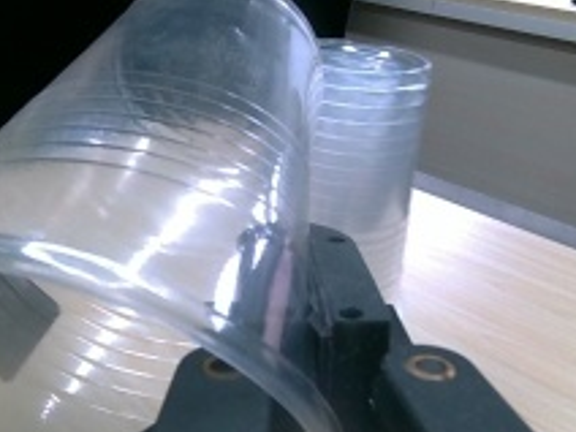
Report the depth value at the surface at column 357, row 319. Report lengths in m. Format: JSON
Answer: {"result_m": 0.081}
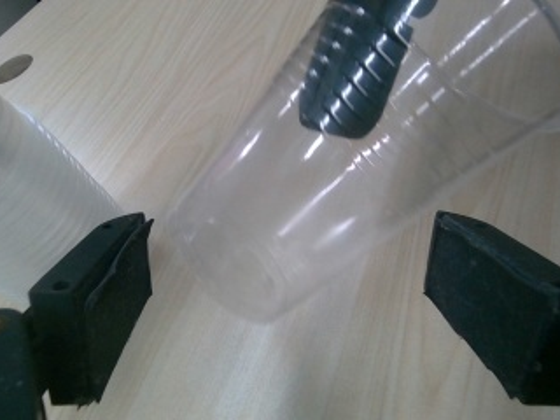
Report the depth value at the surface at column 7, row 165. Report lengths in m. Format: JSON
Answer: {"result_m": 0.131}
